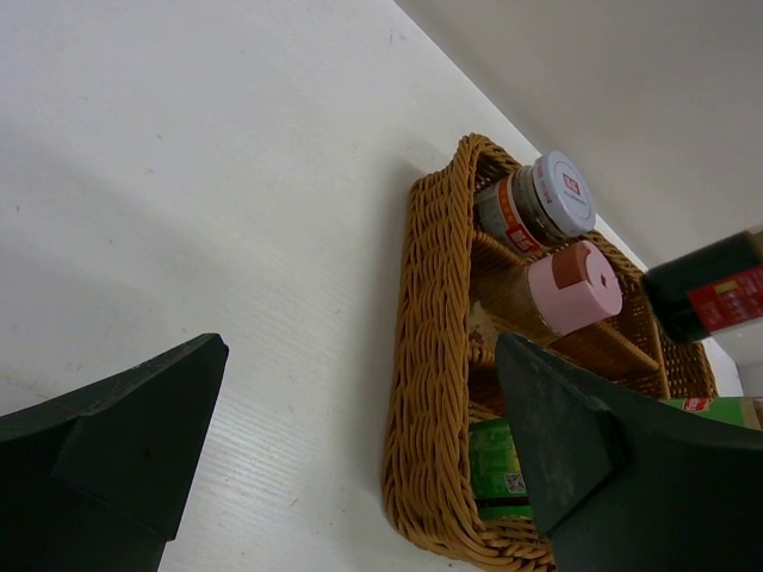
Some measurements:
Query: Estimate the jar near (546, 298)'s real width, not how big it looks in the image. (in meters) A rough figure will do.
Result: Just about 0.05 meters.
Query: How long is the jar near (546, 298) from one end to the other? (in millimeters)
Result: 76 millimeters end to end.
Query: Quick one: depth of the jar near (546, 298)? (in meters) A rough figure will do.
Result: About 0.26 meters from the camera.
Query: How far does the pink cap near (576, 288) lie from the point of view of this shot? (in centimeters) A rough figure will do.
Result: Around 25 centimeters.
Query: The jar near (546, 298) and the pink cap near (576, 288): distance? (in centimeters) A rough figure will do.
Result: roughly 2 centimeters
